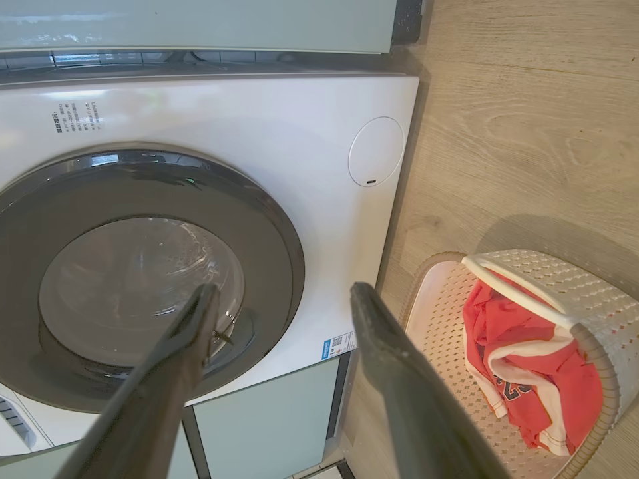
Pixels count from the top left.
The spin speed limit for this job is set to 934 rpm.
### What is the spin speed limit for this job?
934 rpm

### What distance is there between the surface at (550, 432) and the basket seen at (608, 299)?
170 mm

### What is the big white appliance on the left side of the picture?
A front-loading washing machine

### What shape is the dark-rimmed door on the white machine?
Round

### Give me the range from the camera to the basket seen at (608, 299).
350 mm

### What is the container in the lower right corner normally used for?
It is normally used for holding and carrying laundry.

